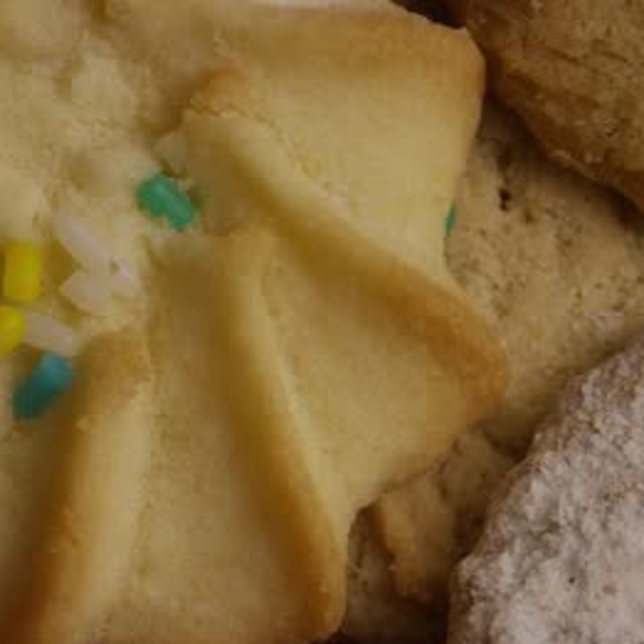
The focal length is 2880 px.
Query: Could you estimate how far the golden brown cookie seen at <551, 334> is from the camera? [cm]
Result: 18.6 centimetres
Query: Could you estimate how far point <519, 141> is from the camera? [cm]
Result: 18.7 centimetres
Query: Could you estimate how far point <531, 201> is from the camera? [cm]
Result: 18.7 centimetres
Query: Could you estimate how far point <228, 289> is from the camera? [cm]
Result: 16.6 centimetres
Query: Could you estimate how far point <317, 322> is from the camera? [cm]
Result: 17.2 centimetres
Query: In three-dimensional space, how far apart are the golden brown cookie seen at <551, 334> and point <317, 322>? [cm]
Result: 2.0 centimetres
